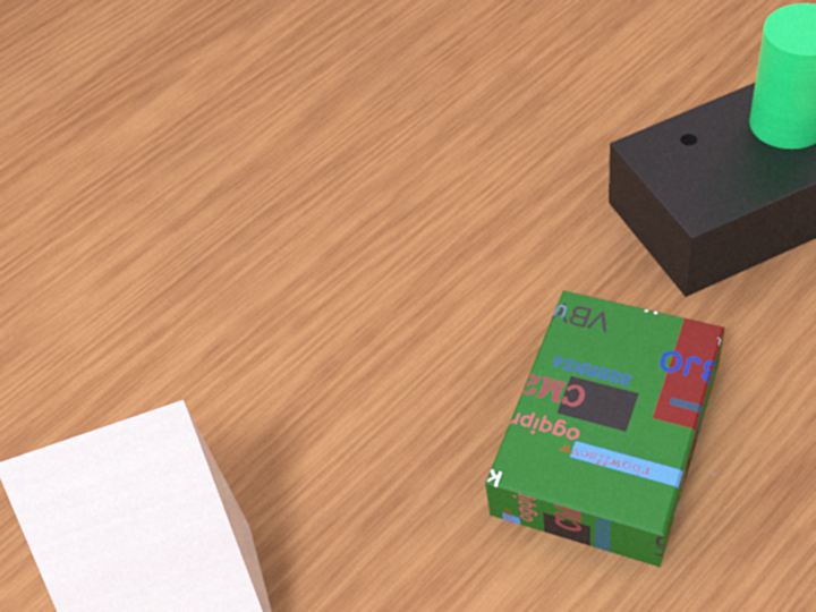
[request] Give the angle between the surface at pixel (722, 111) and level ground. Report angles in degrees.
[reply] 0
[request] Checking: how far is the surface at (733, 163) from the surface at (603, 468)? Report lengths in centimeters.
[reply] 11
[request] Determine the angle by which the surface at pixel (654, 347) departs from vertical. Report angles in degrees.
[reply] 90
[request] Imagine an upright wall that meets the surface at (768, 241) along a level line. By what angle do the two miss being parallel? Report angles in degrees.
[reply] 0
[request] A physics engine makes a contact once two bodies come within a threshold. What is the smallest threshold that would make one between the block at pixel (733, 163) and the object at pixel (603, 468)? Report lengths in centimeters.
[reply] 2
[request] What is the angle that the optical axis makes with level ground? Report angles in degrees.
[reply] 51
